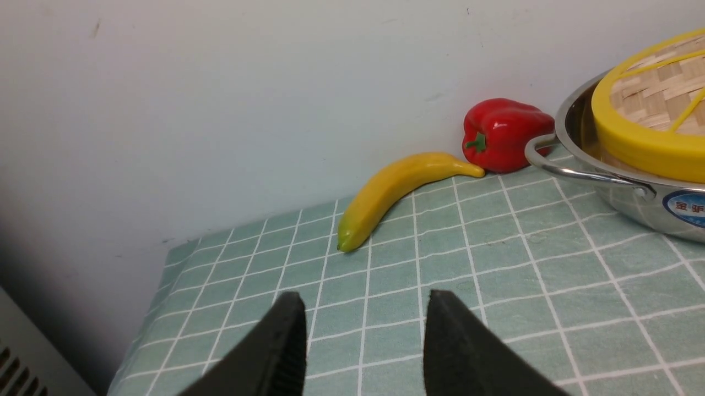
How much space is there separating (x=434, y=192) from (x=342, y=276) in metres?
0.146

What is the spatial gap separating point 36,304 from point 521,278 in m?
0.644

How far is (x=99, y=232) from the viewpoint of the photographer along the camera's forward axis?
621mm

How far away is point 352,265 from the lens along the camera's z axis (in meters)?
0.473

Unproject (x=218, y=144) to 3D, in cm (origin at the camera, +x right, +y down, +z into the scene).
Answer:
(-15.4, -6.8, 56.1)

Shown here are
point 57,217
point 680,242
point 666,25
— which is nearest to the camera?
point 680,242

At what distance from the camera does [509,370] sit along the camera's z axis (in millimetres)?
81

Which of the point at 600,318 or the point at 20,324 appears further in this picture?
the point at 20,324

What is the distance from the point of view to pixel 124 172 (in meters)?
0.579

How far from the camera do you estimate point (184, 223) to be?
2.019 feet

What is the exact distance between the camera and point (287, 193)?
1.948 ft

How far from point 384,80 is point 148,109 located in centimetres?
25.5

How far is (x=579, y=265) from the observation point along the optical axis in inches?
14.77

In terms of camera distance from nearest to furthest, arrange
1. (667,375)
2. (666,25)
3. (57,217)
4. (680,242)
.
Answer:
(667,375), (680,242), (666,25), (57,217)

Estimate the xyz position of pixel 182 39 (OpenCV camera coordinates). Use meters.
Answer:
(-0.173, -0.165, 0.499)

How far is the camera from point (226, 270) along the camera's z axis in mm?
541

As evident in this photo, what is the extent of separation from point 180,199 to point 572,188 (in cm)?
43.2

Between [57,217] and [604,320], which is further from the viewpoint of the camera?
[57,217]

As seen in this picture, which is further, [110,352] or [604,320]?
[110,352]

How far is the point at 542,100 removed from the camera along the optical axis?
0.532m

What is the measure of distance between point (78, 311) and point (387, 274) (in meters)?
0.486

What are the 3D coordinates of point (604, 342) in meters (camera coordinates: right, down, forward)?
(0.155, 0.086, 0.312)

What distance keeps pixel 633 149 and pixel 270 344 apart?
0.343 meters
